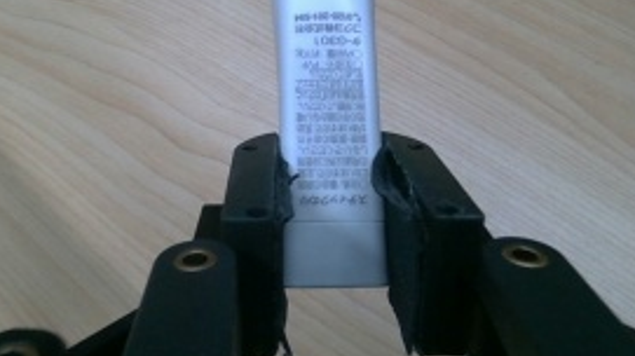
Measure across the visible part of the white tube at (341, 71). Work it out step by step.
Physical span ≈ 1.9 cm
Opposite edges: (280, 73), (376, 70)
Apparent span = √((376 − 280)² + (73 − 70)²) = 96 px
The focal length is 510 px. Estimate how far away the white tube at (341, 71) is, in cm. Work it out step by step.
Depth = focal length × physical span ÷ apparent span = 510 × 1.9 ÷ 96 = 10.1 cm
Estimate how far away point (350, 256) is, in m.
0.090
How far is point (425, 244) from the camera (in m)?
0.074
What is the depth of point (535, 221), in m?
0.204
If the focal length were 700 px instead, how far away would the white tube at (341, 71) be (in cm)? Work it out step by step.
Depth = focal length × physical span ÷ apparent span = 700 × 1.9 ÷ 96 = 13.9 cm
